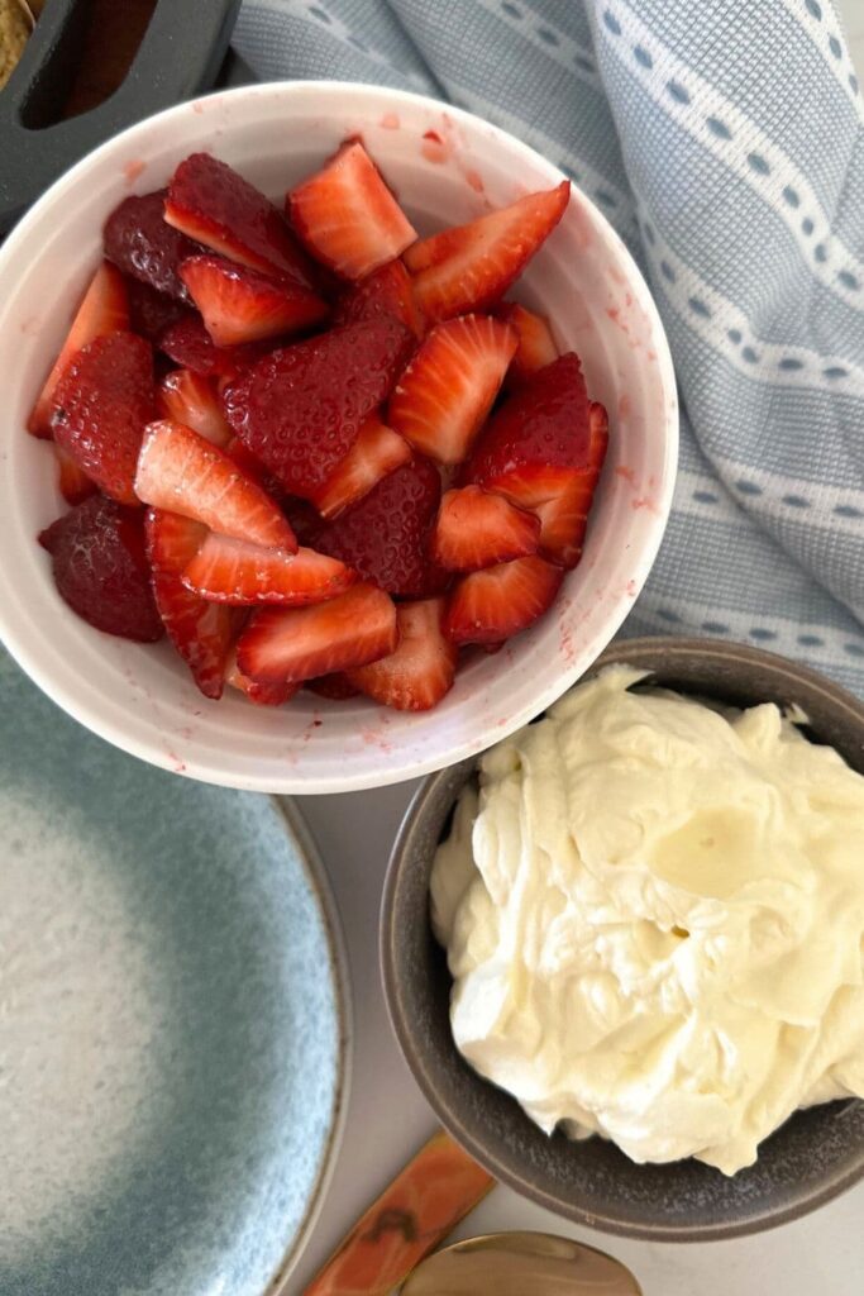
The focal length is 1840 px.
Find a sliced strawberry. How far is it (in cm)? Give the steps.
Location: (185, 606)
Opposite edges: (158, 508), (219, 696)
Apparent size = √((219 − 158)² + (696 − 508)²) = 198 px
Physical size ≈ 3.6 cm
Distance = focal length × physical size / apparent size = 1840 × 3.6 / 198 = 33.5 cm
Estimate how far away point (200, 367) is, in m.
0.330
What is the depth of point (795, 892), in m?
0.350
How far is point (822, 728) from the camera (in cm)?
37.8
